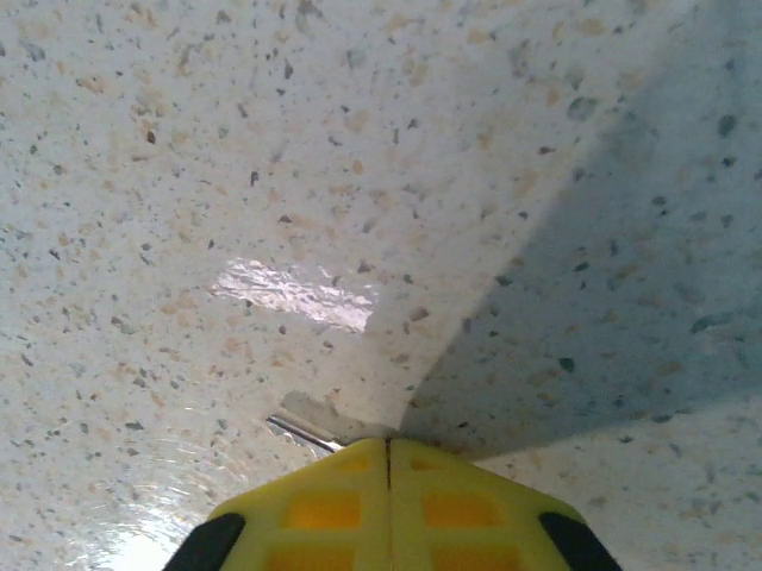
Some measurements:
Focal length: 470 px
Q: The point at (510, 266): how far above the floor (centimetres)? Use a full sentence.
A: Relative to the floor, the height of the point at (510, 266) is 0.0 cm.
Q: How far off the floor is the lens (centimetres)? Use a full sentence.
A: The camera is 7.4 cm above the floor.
